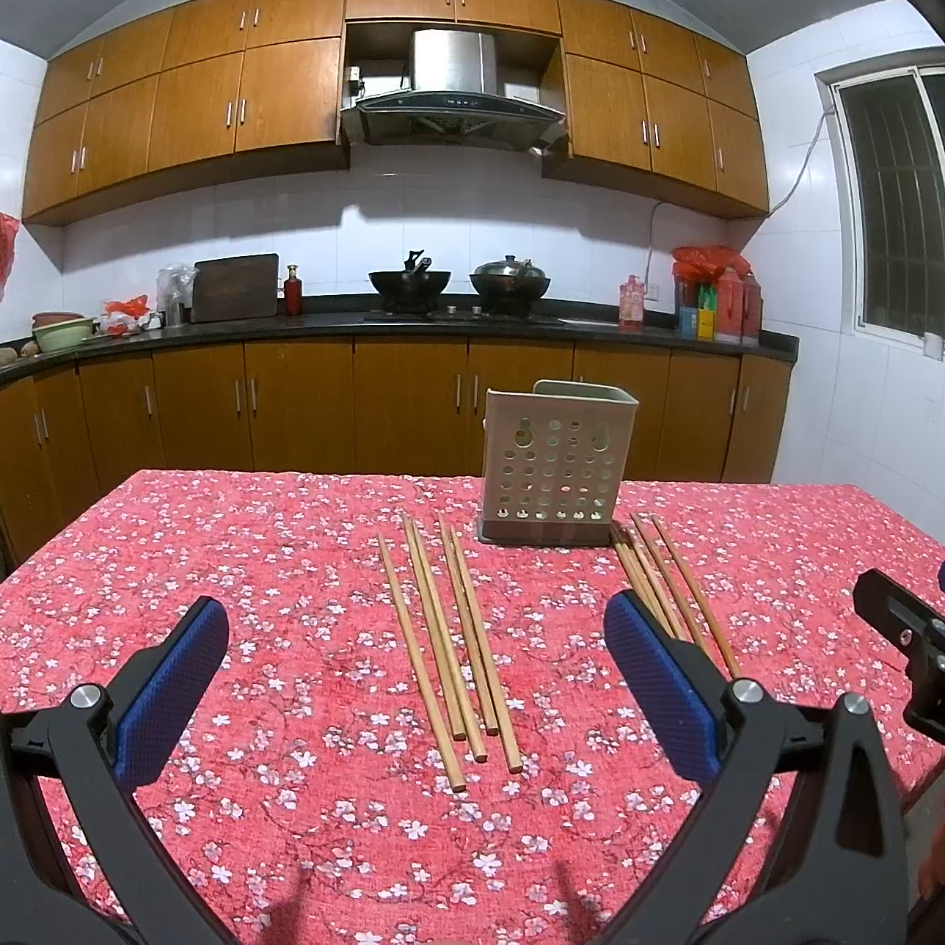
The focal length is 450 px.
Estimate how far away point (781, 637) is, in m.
0.255
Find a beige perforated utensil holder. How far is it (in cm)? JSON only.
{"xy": [558, 439], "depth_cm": 37.0}
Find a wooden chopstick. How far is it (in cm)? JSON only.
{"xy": [456, 781], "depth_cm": 18.2}
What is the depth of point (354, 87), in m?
1.490
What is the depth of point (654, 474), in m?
1.651
